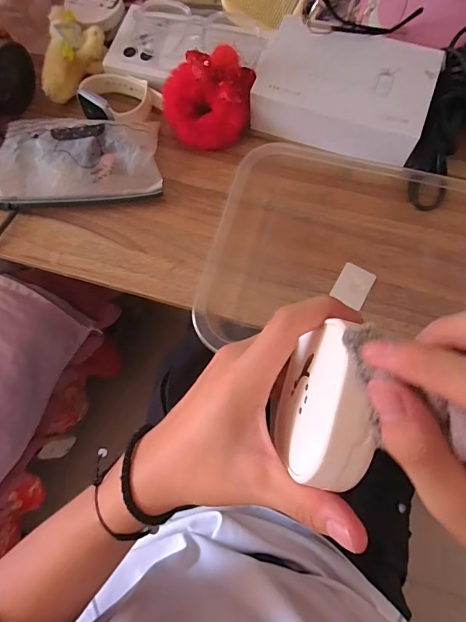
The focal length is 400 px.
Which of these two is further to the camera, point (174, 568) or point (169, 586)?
point (174, 568)

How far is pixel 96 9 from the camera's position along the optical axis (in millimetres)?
446

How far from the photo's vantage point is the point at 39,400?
2.205 feet

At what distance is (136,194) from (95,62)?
16.2 centimetres

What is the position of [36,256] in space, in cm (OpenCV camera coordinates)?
(-19.5, -5.4, 40.0)

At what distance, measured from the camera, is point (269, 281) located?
38.3cm

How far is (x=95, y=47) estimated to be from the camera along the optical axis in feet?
1.400

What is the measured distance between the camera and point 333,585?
35.6cm

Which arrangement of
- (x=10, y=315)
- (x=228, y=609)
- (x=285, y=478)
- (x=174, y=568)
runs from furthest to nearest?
1. (x=10, y=315)
2. (x=174, y=568)
3. (x=228, y=609)
4. (x=285, y=478)

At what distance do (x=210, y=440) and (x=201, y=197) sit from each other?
268 mm

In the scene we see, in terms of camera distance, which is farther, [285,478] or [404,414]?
[285,478]

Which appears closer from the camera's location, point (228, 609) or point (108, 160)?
point (228, 609)

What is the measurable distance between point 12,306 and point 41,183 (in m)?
0.266

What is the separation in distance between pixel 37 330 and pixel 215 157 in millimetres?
409

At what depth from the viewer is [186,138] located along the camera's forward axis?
412 millimetres

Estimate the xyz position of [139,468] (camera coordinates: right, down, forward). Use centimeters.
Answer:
(-5.5, 9.2, 23.6)

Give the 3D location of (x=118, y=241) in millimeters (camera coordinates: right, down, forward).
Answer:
(-112, -68, 395)

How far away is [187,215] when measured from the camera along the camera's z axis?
0.402 metres

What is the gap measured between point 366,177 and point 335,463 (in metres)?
0.308

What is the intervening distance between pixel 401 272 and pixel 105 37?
1.321 feet

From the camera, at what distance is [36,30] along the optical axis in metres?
0.443

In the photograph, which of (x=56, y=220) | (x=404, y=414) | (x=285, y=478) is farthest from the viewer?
(x=56, y=220)

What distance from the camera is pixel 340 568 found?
413mm
